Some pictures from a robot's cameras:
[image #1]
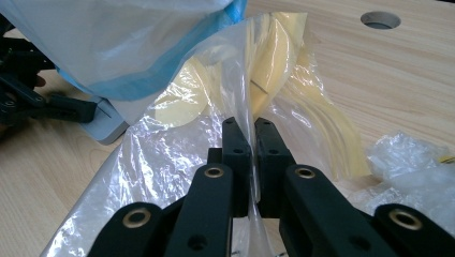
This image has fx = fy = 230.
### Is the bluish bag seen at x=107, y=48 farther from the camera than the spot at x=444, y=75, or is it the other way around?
The spot at x=444, y=75

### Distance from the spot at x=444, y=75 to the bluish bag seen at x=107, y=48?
328 millimetres

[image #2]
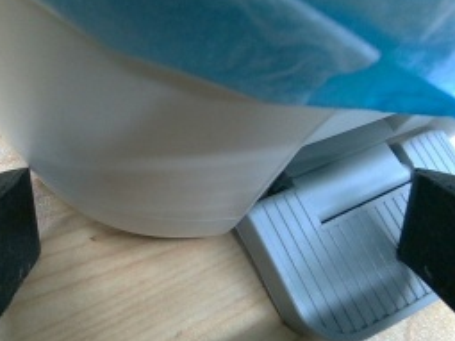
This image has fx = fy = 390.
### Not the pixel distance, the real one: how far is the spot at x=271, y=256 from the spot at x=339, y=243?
18 millimetres

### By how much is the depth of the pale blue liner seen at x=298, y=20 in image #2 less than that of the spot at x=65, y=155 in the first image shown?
211 millimetres

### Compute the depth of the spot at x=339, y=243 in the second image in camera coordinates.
102 millimetres

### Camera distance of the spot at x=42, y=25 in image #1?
137 millimetres

